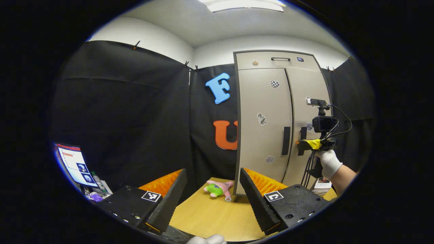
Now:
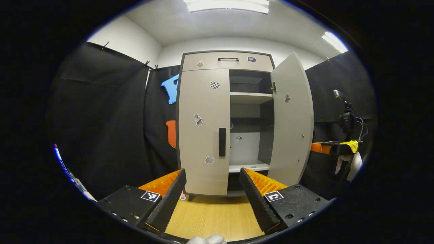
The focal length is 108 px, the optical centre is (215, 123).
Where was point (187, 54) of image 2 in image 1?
[238, 53]
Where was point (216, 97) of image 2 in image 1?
[277, 96]
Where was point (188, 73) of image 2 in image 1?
[245, 72]
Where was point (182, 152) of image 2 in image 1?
[243, 152]
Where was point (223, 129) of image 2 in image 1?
[288, 128]
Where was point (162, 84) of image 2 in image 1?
[207, 84]
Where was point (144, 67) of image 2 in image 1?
[185, 68]
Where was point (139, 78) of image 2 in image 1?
[182, 78]
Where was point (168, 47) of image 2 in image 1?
[200, 48]
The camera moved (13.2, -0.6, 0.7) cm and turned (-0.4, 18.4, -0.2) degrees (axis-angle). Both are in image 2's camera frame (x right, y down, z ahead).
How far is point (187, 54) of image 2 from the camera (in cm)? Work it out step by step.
Match in image 1: (238, 53)
Lens distortion: too large to triangulate
Depth ≈ 49.0 cm
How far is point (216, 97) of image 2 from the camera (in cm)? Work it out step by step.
Match in image 1: (277, 96)
Lens distortion: too large to triangulate
Depth ≈ 48.2 cm
